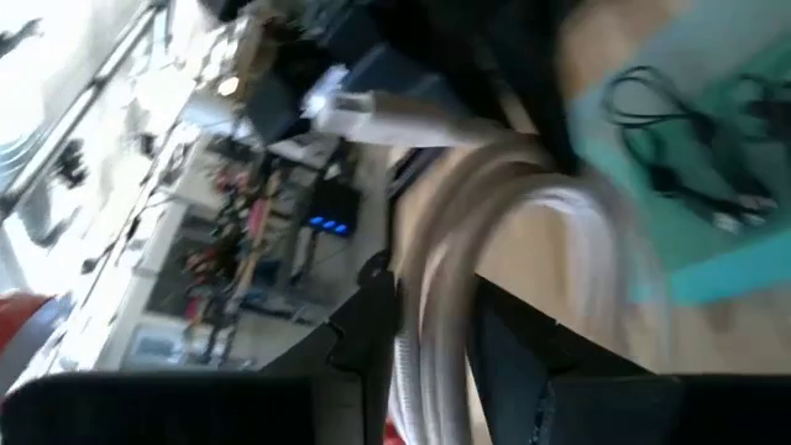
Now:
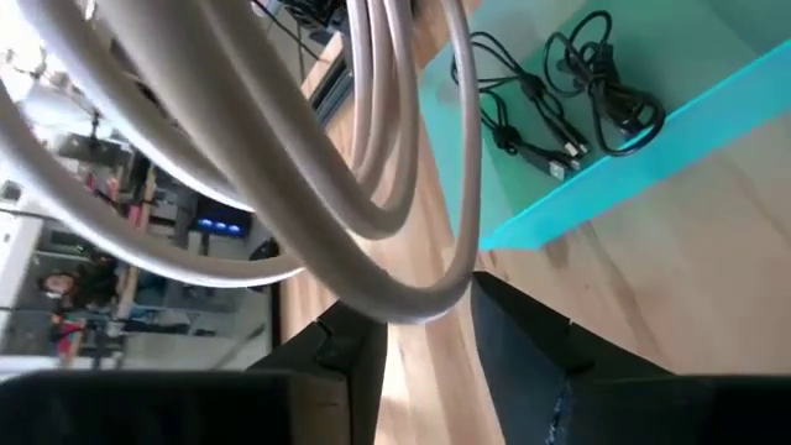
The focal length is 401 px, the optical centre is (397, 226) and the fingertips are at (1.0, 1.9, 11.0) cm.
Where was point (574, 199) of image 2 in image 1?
[748, 259]
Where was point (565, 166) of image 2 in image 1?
[738, 219]
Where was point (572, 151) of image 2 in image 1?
[748, 204]
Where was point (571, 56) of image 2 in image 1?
[772, 99]
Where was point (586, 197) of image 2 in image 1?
[766, 259]
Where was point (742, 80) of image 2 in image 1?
out of view
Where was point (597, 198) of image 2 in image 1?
[780, 262]
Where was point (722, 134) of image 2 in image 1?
out of view
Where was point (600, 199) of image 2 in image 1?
[782, 264]
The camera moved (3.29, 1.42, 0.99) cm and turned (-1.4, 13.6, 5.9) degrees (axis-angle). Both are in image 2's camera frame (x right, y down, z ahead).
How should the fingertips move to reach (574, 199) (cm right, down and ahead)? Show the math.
Match in image 1: (748, 259)
Lens distortion: small, but there's too little parallax to triangulate reliably
Estimated depth ≈ 25.8 cm
Right of the camera = (x - centre x) * depth / focal length = (574 - 397) * 25.8 / 401 = 11.4 cm
Down from the camera = (y - centre y) * depth / focal length = (199 - 226) * 25.8 / 401 = -1.7 cm
Offset = (right, down, depth) - fingertips = (11.4, -1.7, 25.8) - (1.0, 1.9, 11.0) = (10.4, -3.6, 14.8) cm
Would the fingertips close on that exact spot? no
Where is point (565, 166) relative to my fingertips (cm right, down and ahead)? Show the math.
Match in image 1: (738, 219)
Lens distortion: small, but there's too little parallax to triangulate reliably
Estimated depth ≈ 30.5 cm
Right of the camera = (x - centre x) * depth / focal length = (565 - 397) * 30.5 / 401 = 12.8 cm
Down from the camera = (y - centre y) * depth / focal length = (166 - 226) * 30.5 / 401 = -4.6 cm
Offset = (right, down, depth) - fingertips = (12.8, -4.6, 30.5) - (1.0, 1.9, 11.0) = (11.8, -6.5, 19.5) cm
Would the fingertips close on that exact spot? no
